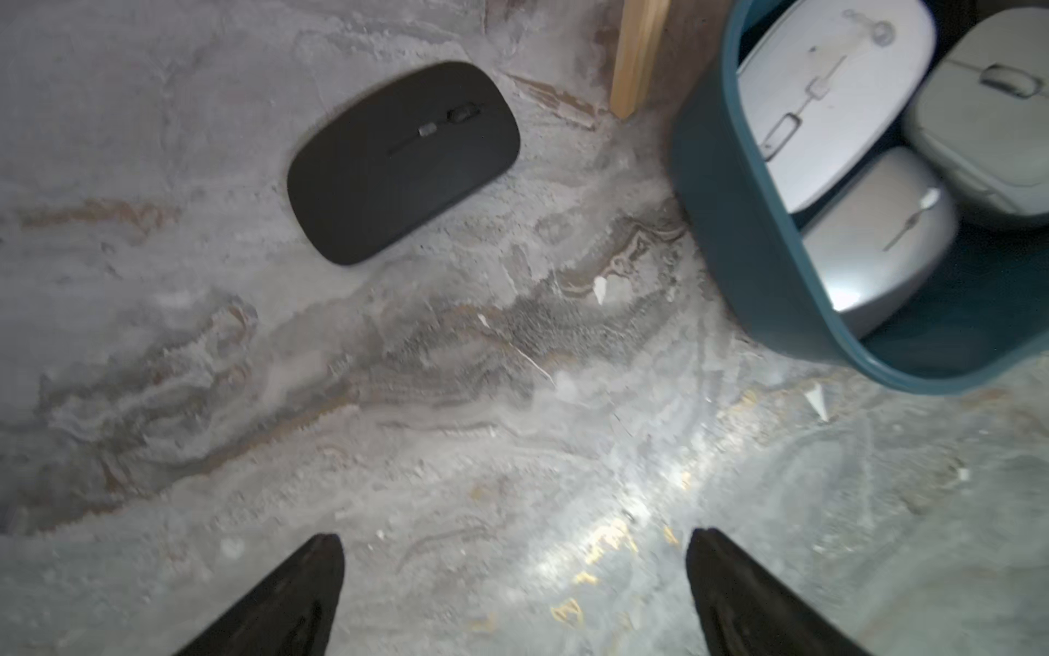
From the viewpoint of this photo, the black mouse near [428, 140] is 165 millimetres away.
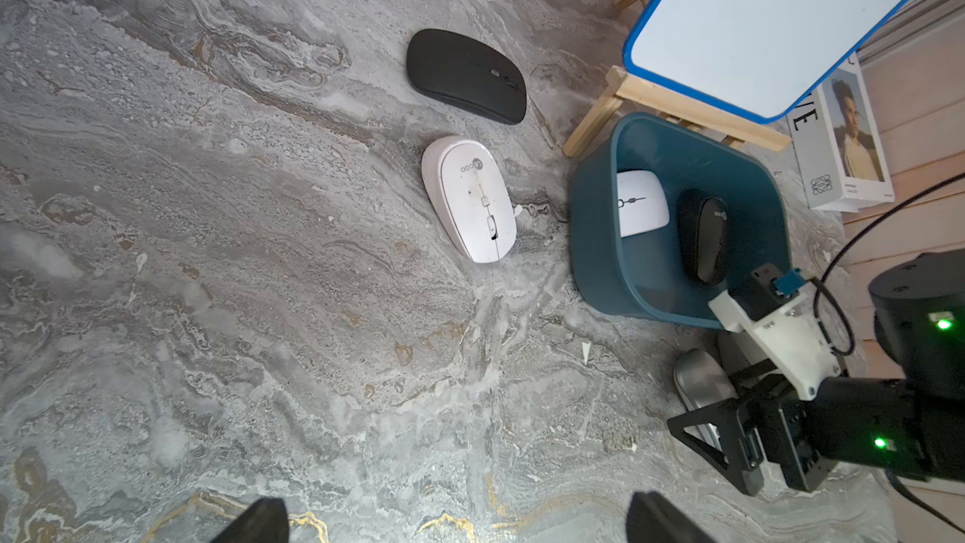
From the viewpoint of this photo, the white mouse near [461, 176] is 277 millimetres away.
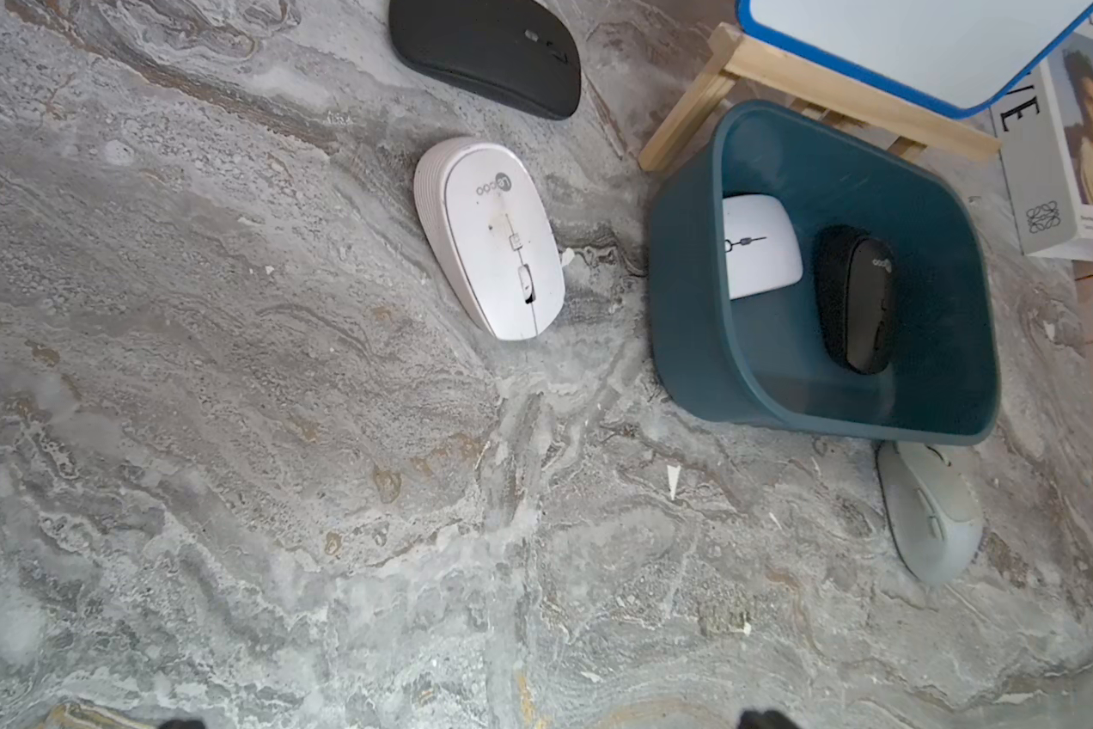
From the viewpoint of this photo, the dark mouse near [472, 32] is 292 millimetres away.
